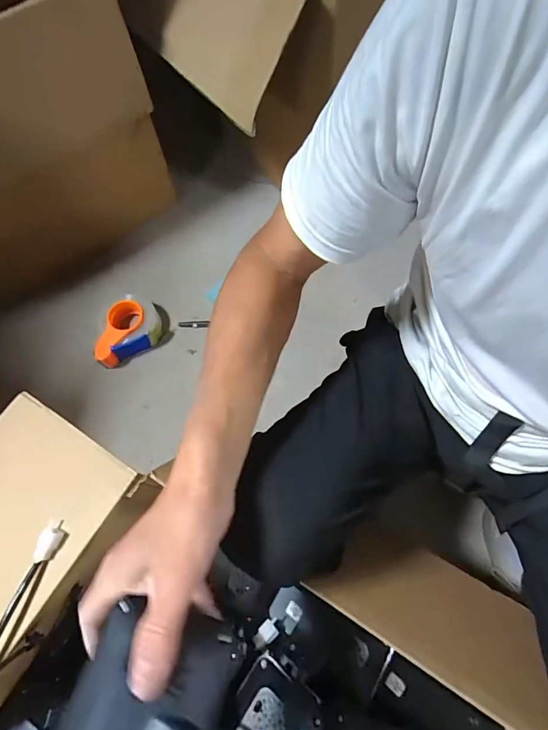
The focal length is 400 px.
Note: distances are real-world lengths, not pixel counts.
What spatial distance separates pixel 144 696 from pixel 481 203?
35.9 cm

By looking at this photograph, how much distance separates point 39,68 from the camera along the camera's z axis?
802 mm

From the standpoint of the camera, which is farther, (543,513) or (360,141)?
(543,513)

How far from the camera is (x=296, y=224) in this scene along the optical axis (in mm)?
324

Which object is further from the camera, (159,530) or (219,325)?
(219,325)

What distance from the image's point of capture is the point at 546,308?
26.6 cm

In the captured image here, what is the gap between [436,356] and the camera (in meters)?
0.461

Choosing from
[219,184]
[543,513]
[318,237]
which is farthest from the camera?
[219,184]

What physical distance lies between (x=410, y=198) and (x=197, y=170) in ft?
2.975

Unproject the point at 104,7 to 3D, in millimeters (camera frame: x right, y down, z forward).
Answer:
(-267, -561, 620)

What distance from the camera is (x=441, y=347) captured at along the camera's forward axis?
44.7 cm

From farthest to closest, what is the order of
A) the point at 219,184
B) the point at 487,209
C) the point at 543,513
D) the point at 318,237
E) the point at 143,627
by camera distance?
the point at 219,184
the point at 543,513
the point at 318,237
the point at 143,627
the point at 487,209

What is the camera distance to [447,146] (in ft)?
0.728

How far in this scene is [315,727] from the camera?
16.01 inches

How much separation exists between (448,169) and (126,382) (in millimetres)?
825

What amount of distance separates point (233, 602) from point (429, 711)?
0.255 m

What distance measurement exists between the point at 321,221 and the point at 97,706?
37.4 cm

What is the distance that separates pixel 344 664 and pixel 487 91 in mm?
538

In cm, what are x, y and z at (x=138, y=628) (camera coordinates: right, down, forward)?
(-8.9, 17.3, 26.1)

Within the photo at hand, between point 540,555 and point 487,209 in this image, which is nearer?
point 487,209

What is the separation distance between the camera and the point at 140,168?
1.227 m

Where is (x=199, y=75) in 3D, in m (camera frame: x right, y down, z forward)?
(-0.156, -0.601, 0.821)

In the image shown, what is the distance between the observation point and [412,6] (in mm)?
191
